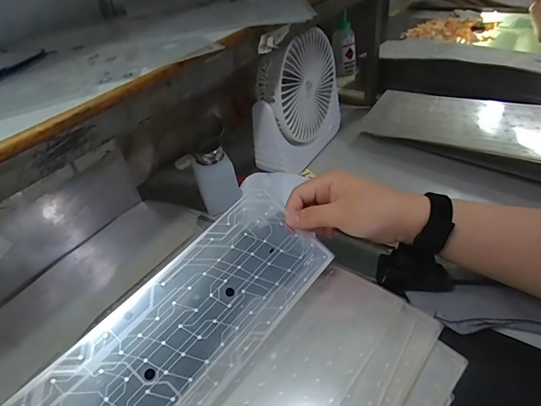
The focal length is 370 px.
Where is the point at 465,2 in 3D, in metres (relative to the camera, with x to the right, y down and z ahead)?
(0.746, -0.768, 1.407)

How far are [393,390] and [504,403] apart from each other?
9.5 cm

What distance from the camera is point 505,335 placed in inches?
13.93

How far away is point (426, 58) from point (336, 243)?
50.3 centimetres

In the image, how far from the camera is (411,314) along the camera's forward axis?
0.366 m

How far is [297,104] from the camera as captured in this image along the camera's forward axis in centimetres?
54.1

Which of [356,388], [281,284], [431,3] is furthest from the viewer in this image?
[431,3]

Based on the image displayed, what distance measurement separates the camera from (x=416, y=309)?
37.0 cm

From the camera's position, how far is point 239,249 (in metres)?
0.364

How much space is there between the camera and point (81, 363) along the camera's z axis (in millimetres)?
291

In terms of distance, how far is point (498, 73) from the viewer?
66.0 cm

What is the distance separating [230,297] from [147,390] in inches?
3.93

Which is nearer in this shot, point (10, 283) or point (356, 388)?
point (356, 388)

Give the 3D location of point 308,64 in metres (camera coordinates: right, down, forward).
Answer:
(0.057, -0.206, 0.546)

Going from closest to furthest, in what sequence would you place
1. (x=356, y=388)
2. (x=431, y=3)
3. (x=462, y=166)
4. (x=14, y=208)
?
(x=356, y=388) < (x=14, y=208) < (x=462, y=166) < (x=431, y=3)

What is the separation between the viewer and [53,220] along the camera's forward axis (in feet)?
1.457

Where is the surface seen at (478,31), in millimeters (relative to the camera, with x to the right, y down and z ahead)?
(673, -555, 1189)

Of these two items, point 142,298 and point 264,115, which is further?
point 264,115

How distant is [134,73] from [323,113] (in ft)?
1.228

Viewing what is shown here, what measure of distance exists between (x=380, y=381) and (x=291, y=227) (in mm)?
160

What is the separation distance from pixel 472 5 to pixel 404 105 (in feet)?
3.658

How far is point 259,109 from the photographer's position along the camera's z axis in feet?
1.694

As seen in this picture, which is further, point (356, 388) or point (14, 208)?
point (14, 208)
